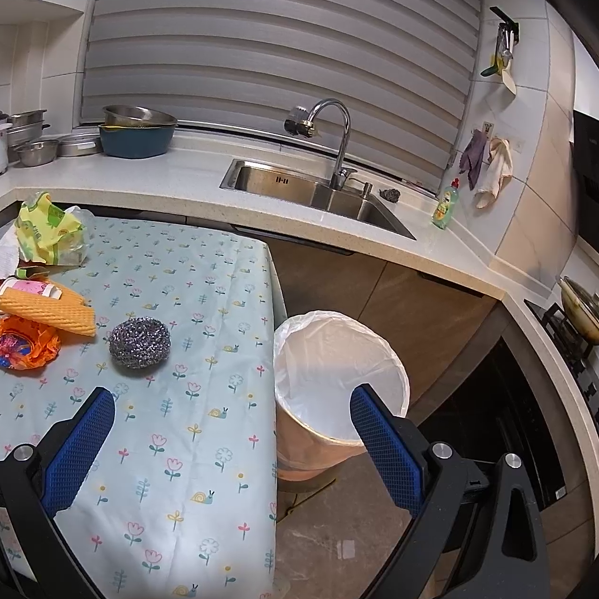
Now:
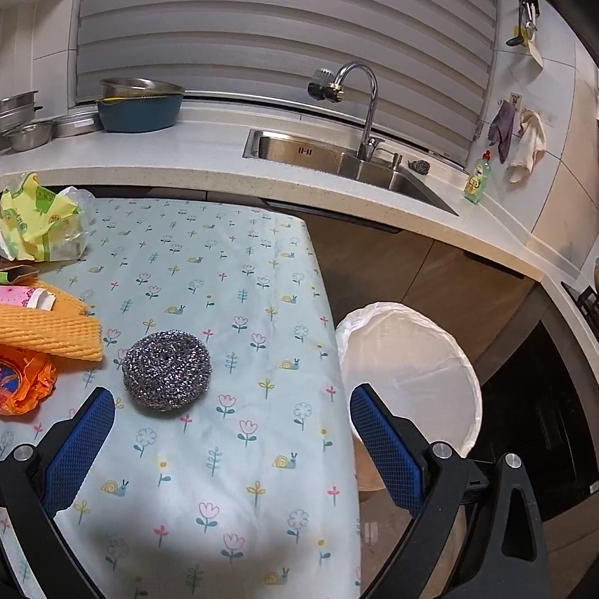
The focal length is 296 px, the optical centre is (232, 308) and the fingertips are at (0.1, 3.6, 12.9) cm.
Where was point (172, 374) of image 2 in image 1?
[142, 342]
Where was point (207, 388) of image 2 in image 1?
[166, 358]
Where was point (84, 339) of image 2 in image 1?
[83, 319]
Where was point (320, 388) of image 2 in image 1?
[252, 367]
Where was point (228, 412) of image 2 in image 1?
[181, 376]
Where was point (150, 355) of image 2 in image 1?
[128, 330]
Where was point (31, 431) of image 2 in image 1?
[38, 384]
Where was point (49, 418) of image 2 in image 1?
[52, 374]
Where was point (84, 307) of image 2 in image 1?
[83, 300]
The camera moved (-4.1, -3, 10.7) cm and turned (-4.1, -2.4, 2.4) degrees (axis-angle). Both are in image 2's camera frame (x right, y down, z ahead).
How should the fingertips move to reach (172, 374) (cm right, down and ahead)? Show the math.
Same point in image 1: (142, 342)
Lens distortion: small
With the camera's turn undone = (142, 342) rotated by (4.1, 2.4, -2.4) degrees = (157, 324)
Disparity in y = 324 − 374 = -50 px
Pixels from centre = 324 − 308 = 16 px
Depth = (focal length × move down − pixels from centre × move ahead) ÷ disparity = (296 × (-3) − 16 × 10.7) ÷ (-50) = (-888 − 171.2) ÷ (-50) = -1059.2 ÷ (-50) = 21.2 cm
Right of the camera = (x − centre x) × depth ÷ focal length = (172 − 232) × 21.2 ÷ 296 = -4.3 cm
Down from the camera = (y − centre y) × depth ÷ focal length = (374 − 308) × 21.2 ÷ 296 = 4.7 cm
Offset = (right, down, depth) − fingertips = (-4.3, 4.7, 21.2) − (0.1, 3.6, 12.9) = (-4.4, 1.1, 8.3) cm
Would the fingertips close on that exact spot? no
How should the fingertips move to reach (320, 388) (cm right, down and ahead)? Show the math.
Same point in image 1: (252, 367)
Lens distortion: too large to triangulate
Depth ≈ 26.5 cm
Right of the camera ≈ 8.3 cm
Down from the camera ≈ 7.6 cm
Offset = (right, down, depth) − fingertips = (8.3, 7.6, 26.5) − (0.1, 3.6, 12.9) = (8.2, 4.0, 13.6) cm
Would the fingertips close on that exact spot? no
